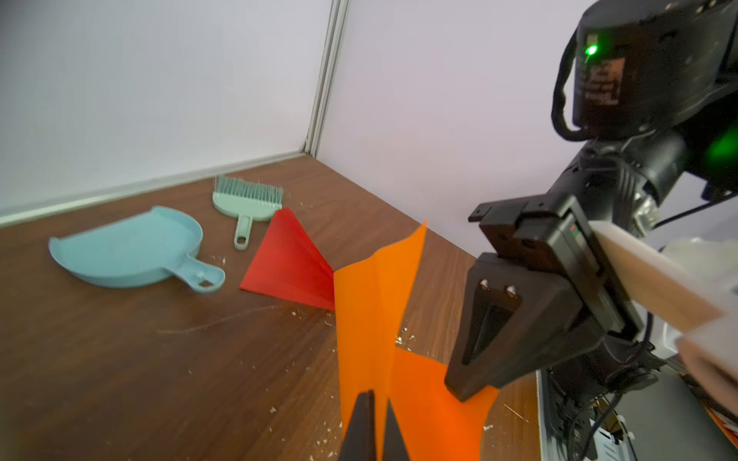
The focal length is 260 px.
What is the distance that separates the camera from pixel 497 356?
5.33 inches

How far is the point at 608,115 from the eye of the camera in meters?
0.145

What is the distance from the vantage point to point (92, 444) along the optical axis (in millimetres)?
209

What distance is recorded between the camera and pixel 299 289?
39.0cm

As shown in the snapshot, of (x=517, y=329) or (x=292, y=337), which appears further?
(x=292, y=337)

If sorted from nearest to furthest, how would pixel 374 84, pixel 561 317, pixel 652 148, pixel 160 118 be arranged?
1. pixel 561 317
2. pixel 652 148
3. pixel 160 118
4. pixel 374 84

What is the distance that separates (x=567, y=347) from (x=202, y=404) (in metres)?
0.308

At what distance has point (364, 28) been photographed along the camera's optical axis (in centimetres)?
60.9

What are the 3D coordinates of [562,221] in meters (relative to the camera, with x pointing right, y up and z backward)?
(0.091, 0.013, -0.122)

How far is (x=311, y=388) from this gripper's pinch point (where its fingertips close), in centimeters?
23.5

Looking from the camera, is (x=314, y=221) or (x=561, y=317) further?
(x=314, y=221)

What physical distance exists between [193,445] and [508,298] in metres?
0.286

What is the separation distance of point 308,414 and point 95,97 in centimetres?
47.2

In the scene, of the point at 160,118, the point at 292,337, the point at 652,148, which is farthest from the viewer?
the point at 160,118

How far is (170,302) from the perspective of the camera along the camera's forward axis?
1.021 feet

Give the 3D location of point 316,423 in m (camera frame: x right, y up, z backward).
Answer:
(-0.056, -0.172, -0.275)

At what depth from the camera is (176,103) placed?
1.414ft

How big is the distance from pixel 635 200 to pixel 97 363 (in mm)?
443

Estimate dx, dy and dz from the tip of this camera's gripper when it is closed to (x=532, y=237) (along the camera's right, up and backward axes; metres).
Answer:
(0.079, 0.056, -0.031)

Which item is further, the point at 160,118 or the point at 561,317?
the point at 160,118

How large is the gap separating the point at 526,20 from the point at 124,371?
0.780 meters

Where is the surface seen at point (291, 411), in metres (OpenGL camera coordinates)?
(-0.083, -0.160, -0.275)

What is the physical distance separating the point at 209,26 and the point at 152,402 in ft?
1.657

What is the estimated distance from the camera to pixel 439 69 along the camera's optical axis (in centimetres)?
57.6

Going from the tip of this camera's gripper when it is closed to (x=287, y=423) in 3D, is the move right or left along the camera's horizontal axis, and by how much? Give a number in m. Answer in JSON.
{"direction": "left", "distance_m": 0.085}

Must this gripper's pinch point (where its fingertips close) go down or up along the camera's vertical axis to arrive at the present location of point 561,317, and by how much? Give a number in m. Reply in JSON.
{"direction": "up", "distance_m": 0.019}

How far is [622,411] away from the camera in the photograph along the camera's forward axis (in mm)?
437
